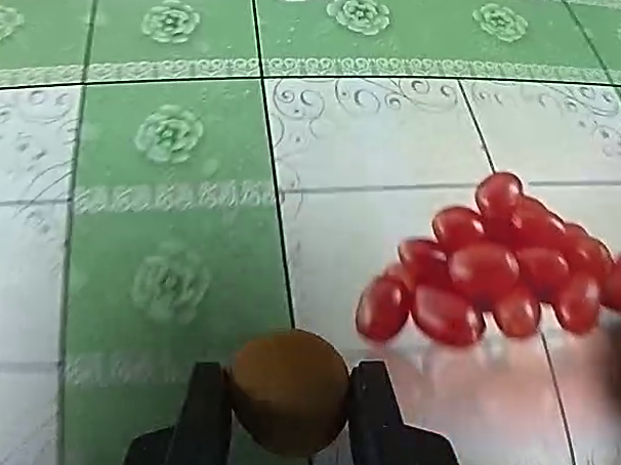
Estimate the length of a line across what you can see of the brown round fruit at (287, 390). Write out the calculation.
Real span ≈ 2.4 cm
Edge pixels: (281, 455), (293, 330)
Span in the image = √((293 - 281)² + (455 - 330)²) = 126 px
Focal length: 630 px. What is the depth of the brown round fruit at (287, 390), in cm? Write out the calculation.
Depth = focal length × real span / span in the image = 630 × 2.4 / 126 = 12.0 cm
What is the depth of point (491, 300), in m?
0.165
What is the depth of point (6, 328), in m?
0.148
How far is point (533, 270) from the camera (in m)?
0.171
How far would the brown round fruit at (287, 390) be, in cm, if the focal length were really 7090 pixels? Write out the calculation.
Depth = focal length × real span / span in the image = 7090 × 2.4 / 126 = 135.0 cm
